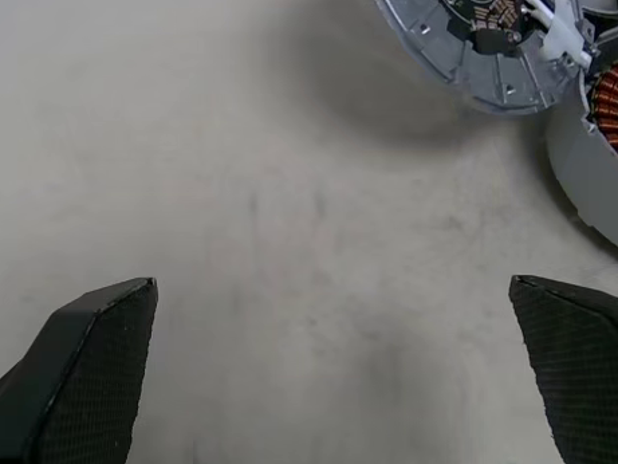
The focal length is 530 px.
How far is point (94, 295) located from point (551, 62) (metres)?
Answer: 0.143 metres
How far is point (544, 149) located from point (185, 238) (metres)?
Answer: 0.125 metres
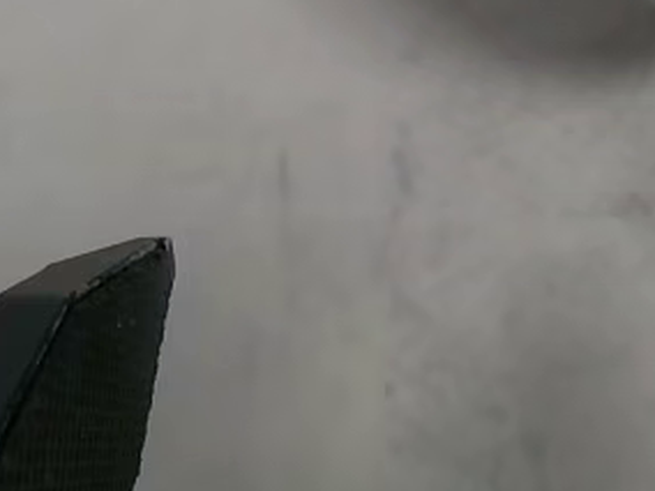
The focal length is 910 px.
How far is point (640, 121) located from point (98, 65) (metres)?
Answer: 0.101 metres
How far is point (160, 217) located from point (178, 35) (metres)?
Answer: 0.039 metres
